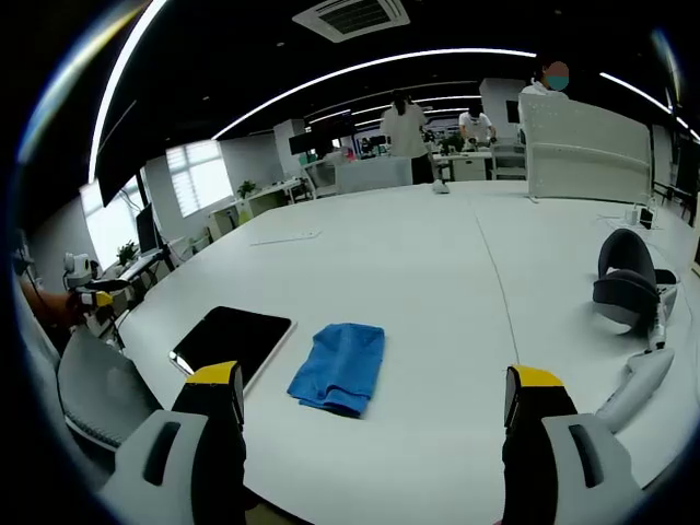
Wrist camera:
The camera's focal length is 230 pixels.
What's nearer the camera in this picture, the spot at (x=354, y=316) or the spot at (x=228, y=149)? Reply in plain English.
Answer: The spot at (x=354, y=316), by the look of it.
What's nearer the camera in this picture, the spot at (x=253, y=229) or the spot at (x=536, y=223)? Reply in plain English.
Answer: The spot at (x=536, y=223), by the look of it.
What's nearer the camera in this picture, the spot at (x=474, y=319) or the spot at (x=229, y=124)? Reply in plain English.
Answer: The spot at (x=474, y=319), by the look of it.
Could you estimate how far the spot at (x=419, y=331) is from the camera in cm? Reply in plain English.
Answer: I'd say 26.8 centimeters.
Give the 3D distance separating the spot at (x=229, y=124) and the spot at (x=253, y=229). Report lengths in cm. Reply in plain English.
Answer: I'd say 531.5 centimeters.
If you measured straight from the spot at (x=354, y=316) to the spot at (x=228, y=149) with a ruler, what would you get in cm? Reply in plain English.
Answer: Close to 641.6 centimeters.
